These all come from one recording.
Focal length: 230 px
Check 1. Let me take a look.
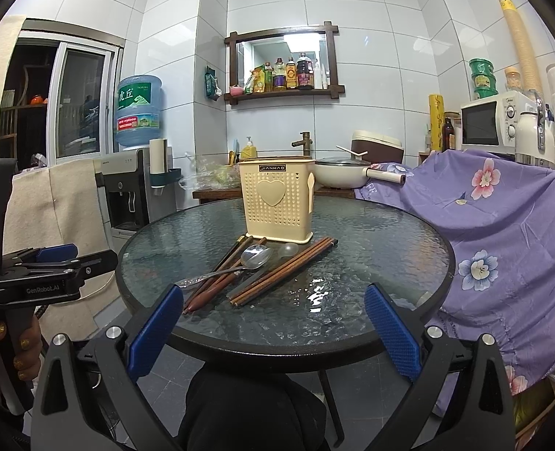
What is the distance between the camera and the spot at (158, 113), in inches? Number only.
39.2

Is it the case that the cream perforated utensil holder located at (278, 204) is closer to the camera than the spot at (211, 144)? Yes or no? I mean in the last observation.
Yes.

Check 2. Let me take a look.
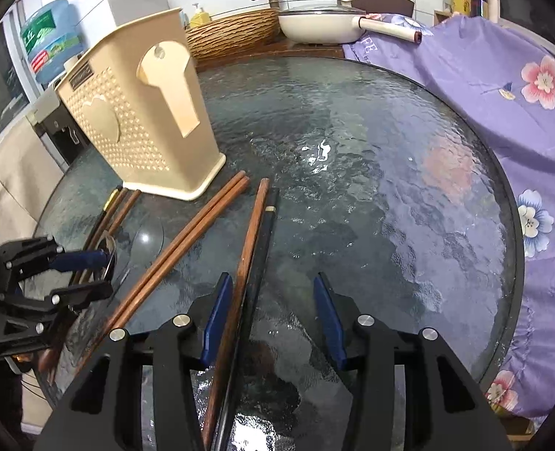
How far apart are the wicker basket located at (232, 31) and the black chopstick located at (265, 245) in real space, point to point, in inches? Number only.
28.0

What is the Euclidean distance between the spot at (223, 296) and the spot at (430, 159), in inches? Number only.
8.5

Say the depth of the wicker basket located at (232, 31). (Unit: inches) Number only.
19.4

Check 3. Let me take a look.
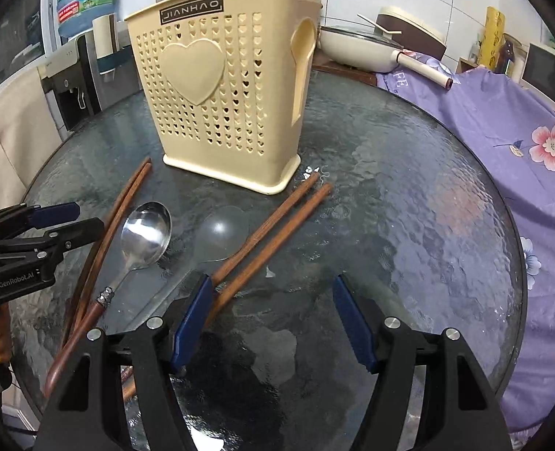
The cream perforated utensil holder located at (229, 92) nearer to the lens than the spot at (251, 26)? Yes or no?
No.

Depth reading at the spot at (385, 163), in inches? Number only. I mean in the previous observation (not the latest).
7.2

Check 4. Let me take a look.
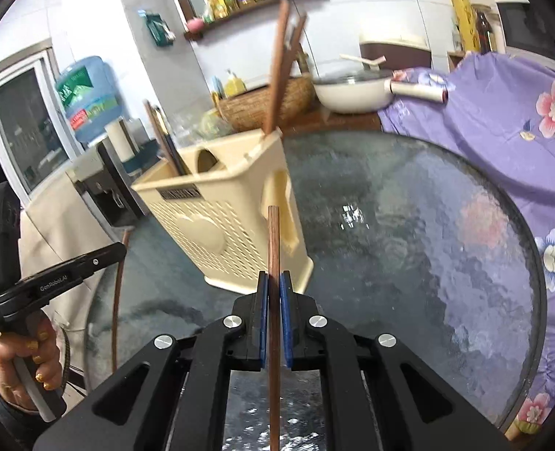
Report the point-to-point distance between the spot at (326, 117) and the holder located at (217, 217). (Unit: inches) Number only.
25.7

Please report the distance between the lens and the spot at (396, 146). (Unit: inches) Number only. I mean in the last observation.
16.2

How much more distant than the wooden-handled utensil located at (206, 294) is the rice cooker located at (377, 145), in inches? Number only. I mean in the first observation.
30.4

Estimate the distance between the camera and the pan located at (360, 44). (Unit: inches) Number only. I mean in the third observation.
17.9

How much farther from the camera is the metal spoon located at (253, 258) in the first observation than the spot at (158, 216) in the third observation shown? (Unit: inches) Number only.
8.0

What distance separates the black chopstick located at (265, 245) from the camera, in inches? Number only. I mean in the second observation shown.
6.1

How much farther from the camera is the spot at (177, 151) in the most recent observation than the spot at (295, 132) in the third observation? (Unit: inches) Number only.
2.5

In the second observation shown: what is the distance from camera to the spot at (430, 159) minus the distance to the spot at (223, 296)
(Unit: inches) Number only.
3.2

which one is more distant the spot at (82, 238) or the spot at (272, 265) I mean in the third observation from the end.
spot at (82, 238)

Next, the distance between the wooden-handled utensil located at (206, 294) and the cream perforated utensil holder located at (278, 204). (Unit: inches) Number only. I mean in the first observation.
8.8

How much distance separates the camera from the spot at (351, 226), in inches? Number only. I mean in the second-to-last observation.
6.6

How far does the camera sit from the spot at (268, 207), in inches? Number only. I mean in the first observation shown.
17.0

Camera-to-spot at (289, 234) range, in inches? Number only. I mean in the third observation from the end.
6.2

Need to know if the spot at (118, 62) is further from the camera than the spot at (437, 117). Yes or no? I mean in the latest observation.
Yes.

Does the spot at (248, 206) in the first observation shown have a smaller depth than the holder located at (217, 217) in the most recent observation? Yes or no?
No.

